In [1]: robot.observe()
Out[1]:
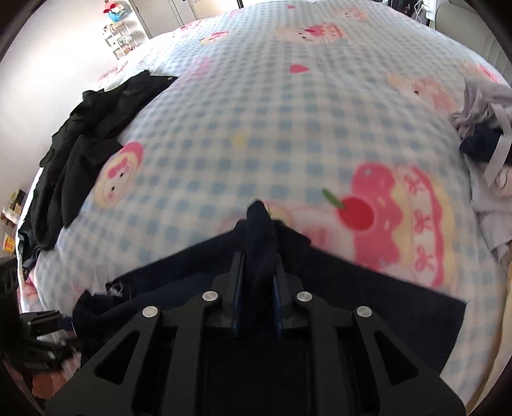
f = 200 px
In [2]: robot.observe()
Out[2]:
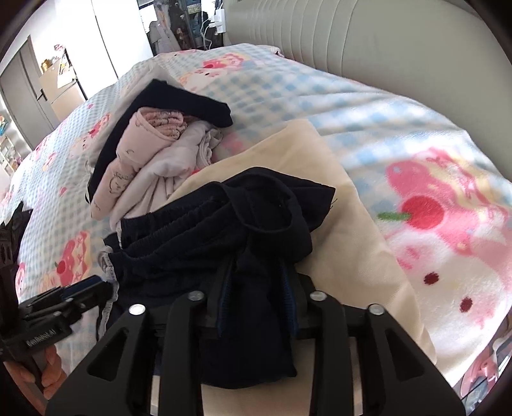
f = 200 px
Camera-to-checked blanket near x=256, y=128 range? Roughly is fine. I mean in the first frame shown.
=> 21 centimeters
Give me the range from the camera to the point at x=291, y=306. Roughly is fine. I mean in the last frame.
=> 7 centimeters
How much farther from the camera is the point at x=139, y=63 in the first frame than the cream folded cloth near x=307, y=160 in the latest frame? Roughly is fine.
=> 47 centimeters
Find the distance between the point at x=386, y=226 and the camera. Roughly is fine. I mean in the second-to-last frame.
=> 14 centimeters
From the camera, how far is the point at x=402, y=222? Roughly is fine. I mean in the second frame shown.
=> 12 centimeters
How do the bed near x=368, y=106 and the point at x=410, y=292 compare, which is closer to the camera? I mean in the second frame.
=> The point at x=410, y=292
